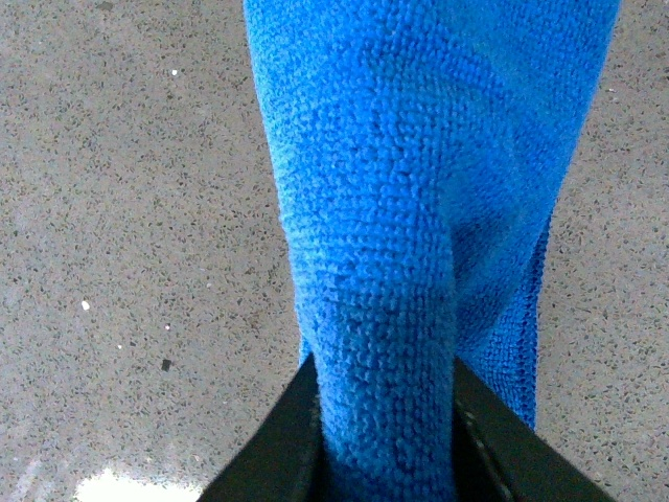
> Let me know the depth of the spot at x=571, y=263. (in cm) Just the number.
23.9
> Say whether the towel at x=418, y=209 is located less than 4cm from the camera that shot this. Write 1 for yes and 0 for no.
0
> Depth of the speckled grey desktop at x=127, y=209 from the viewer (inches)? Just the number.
11.0
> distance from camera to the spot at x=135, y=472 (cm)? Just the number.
26.5
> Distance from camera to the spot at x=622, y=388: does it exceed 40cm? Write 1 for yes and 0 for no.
0
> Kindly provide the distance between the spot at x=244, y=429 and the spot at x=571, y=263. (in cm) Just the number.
21.9
